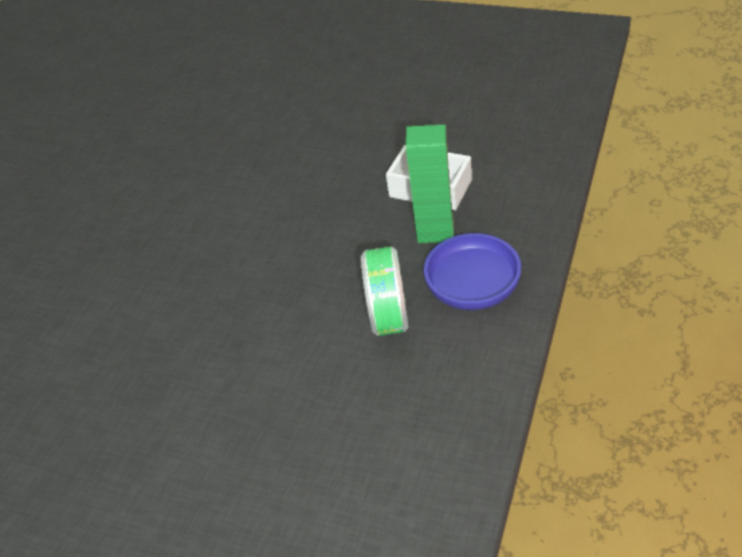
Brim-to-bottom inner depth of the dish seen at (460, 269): 1.5 cm
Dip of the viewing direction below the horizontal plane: 46°
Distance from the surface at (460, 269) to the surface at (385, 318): 13.3 cm
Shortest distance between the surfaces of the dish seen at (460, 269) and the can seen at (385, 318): 2.5 cm
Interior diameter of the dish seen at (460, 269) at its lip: 9.5 cm
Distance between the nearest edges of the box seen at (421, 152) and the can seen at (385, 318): 6.8 cm
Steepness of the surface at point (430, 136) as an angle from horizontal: 0°
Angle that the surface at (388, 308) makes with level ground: 65°
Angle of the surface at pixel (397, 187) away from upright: 0°
